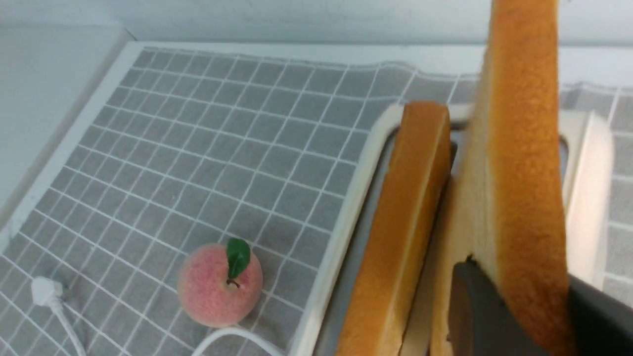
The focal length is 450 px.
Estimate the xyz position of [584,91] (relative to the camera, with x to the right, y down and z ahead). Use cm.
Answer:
(22.9, -8.4, 40.0)

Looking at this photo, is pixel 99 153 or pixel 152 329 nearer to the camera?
pixel 152 329

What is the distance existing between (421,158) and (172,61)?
0.669 metres

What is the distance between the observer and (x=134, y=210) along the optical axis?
0.604 metres

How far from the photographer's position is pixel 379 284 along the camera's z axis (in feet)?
0.565

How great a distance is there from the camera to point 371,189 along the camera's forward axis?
0.256 metres

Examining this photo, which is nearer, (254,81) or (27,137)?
(254,81)

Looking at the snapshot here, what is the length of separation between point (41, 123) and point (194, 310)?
2.227ft

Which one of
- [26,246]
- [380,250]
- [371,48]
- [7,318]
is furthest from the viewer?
[26,246]

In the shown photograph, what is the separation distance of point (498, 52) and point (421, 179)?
8.5 cm

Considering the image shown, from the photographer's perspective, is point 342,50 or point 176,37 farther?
point 176,37

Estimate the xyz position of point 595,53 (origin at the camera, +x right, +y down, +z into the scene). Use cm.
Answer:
(24.5, -12.1, 41.1)

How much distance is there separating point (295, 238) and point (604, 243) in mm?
271

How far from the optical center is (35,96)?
37.36 inches

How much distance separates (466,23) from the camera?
0.464 m

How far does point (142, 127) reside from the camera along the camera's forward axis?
69.4 centimetres

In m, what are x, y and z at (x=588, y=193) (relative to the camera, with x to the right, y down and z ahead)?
(0.118, 0.003, 0.203)

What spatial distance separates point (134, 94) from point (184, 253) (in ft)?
1.189

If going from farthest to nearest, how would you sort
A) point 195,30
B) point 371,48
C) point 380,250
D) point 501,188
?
point 195,30
point 371,48
point 380,250
point 501,188

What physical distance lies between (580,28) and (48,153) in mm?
828

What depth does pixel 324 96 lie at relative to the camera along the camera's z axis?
54.6 cm

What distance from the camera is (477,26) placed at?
460 mm

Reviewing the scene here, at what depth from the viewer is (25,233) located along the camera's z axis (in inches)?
27.41
